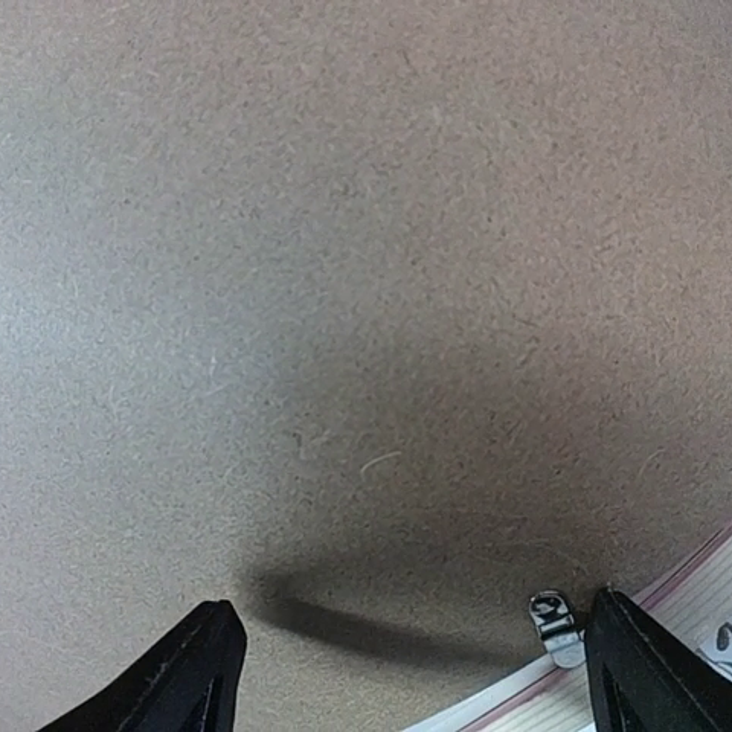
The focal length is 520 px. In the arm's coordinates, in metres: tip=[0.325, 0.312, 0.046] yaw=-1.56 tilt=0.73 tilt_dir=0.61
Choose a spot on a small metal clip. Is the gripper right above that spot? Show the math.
Small metal clip: at (558, 626)
Spot straight below the gripper: (428, 616)
Gap right in the picture ≈ 0.025 m
Gap up in the picture ≈ -0.005 m
Picture right, in the arm's axes = (cos(yaw), sin(yaw)) = (cos(-1.56), sin(-1.56)) = (0.011, -1.000)
Picture up, in the arm's axes = (-sin(yaw), cos(yaw)) = (1.000, 0.011)
Move = gap right × picture right + gap up × picture up = 0.025 × (0.011, -1.000) + (-0.005) × (1.000, 0.011) = (-0.005, -0.025) m
Goal = tip + move = (0.325, 0.312) + (-0.005, -0.025) = (0.320, 0.287) m
Distance to move = √((-0.005)² + (-0.025)²) = 0.025 m
Lined up (within 0.02 m)? 0.025 ≥ 0.02, so no
